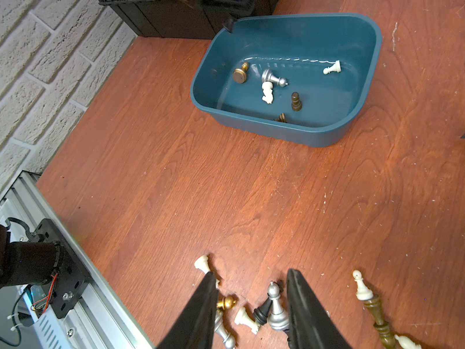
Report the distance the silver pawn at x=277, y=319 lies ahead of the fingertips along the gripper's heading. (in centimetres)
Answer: 5.7cm.
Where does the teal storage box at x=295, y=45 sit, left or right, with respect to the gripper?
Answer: Right.
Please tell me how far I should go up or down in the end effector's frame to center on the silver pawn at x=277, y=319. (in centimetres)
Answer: Down: 13.2cm.
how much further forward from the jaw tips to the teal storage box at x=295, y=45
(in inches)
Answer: 12.0in.
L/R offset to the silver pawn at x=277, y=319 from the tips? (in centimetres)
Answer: Right: 2.3cm.
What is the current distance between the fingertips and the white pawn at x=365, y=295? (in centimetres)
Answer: 16.1cm.
